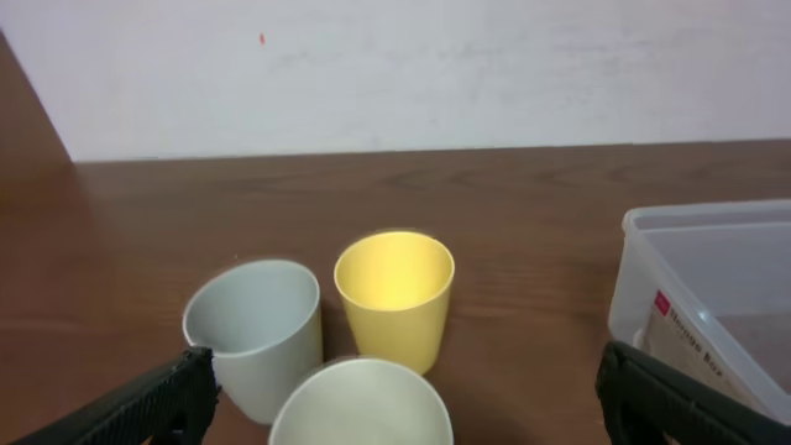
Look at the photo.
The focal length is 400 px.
In the tool frame, the white cup at (363,402) is offset from the fingertips by 0.7 inches left, 4.1 inches down and 3.0 inches forward.
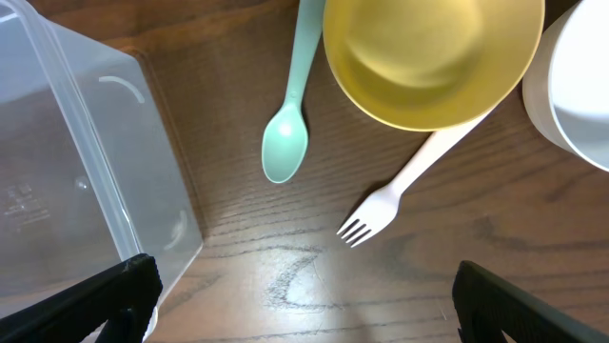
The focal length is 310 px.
In the tool frame, the white cup is offset from the fingertips by 7.1 inches right, 1.5 inches up and 5.7 inches forward.
